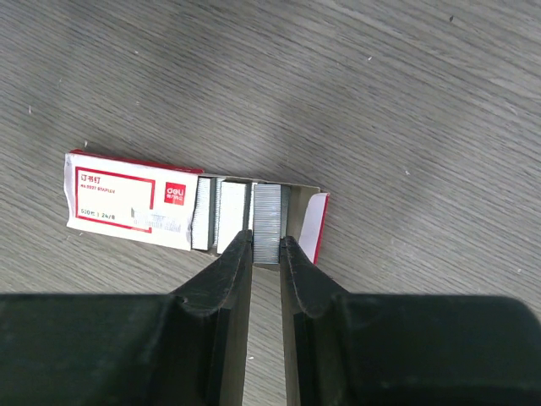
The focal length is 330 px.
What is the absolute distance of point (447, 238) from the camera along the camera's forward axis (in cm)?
15.5

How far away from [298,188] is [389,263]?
58 mm

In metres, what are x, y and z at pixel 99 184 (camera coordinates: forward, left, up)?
(0.161, 0.084, 0.009)

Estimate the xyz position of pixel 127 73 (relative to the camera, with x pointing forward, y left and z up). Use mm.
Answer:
(160, 70, 63)

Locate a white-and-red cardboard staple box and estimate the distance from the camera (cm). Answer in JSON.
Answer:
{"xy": [128, 202], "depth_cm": 16.0}

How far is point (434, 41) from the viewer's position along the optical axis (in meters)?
0.139

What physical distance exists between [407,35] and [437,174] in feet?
0.203

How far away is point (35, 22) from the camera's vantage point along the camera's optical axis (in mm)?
161

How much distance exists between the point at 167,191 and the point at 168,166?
0.044ft

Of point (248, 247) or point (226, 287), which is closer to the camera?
point (226, 287)

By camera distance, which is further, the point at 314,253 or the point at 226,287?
the point at 314,253

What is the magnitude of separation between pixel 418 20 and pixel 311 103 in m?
0.056

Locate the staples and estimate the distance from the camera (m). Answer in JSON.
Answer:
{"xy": [270, 220], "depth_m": 0.147}

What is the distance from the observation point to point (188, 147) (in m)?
0.163

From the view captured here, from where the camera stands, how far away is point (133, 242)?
178 millimetres

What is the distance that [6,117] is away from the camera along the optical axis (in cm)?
17.3

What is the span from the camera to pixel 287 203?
0.499 feet

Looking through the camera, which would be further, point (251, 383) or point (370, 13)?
point (251, 383)

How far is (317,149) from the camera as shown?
155mm
